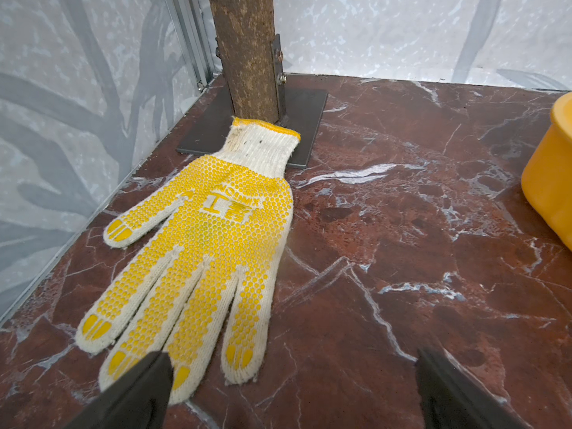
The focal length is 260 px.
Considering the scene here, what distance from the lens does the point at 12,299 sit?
9.63 inches

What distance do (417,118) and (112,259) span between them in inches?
12.96

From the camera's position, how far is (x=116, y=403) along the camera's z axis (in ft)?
0.231

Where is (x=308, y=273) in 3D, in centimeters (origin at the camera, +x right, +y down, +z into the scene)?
(1.7, 4.0, 19.1)

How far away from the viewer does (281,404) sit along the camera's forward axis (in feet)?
0.475

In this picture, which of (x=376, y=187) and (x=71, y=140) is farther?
(x=71, y=140)

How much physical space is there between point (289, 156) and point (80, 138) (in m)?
0.225

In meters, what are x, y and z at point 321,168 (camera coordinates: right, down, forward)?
(0.036, -0.042, 0.258)

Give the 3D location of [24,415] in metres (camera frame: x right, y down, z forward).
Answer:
(-0.148, 0.106, 0.151)

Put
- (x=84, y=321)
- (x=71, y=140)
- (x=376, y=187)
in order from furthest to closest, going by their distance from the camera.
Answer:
(x=71, y=140), (x=376, y=187), (x=84, y=321)

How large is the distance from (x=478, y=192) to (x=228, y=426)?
0.816ft

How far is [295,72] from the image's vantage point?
0.414 m

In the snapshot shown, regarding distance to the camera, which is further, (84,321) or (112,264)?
(112,264)

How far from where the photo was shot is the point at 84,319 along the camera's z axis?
0.177m

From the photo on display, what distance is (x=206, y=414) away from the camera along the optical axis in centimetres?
14.5

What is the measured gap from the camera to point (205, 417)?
5.68 inches

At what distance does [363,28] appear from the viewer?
35.1 centimetres

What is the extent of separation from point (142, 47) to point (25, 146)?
0.181 metres

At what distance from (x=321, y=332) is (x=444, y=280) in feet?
0.303

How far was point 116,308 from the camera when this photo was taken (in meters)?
0.177

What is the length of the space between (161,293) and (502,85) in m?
0.468

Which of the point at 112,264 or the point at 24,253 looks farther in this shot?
the point at 24,253

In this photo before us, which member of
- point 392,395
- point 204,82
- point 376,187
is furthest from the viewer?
point 204,82
